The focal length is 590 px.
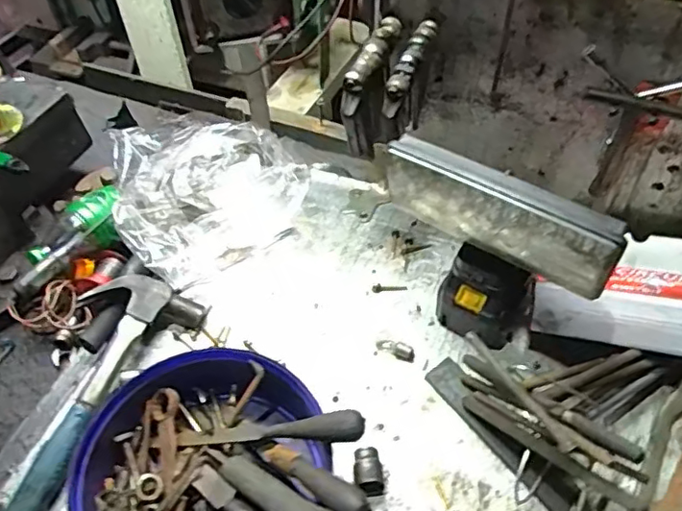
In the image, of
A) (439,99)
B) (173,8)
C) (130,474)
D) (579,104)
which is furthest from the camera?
(173,8)

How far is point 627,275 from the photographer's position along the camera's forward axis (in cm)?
60.7

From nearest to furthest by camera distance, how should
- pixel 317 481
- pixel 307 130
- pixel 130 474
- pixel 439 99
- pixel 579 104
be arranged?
pixel 317 481
pixel 130 474
pixel 579 104
pixel 439 99
pixel 307 130

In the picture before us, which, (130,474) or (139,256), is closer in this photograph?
(130,474)

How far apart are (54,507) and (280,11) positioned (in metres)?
0.56

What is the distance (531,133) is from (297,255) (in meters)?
0.33

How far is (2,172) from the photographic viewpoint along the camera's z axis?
0.72m

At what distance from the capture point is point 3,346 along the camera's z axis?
28.46 inches

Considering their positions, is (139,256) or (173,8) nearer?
(139,256)

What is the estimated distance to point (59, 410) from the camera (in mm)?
651

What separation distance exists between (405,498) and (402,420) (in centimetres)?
8.0

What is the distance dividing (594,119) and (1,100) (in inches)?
29.70

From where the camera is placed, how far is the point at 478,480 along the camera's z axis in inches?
22.71

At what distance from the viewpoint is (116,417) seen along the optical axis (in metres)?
0.58

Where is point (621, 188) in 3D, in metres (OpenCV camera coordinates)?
(0.330, -0.078, 0.688)

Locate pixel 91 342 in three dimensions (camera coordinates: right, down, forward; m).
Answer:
(-0.287, 0.100, 0.674)

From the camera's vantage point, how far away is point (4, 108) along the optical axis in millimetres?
786

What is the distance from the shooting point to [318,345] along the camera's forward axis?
26.99 inches

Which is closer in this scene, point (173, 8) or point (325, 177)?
point (325, 177)

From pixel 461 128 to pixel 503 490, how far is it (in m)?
0.41

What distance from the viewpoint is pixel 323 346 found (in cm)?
68.4

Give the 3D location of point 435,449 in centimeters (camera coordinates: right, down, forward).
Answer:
(9.6, 19.7, 59.6)

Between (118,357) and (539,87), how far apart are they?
0.55 meters
